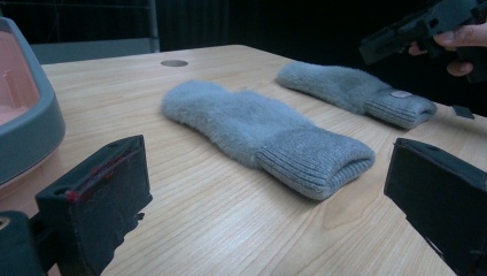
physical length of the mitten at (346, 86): 21.6 cm
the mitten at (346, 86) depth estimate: 35.3 cm
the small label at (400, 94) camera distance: 32.1 cm
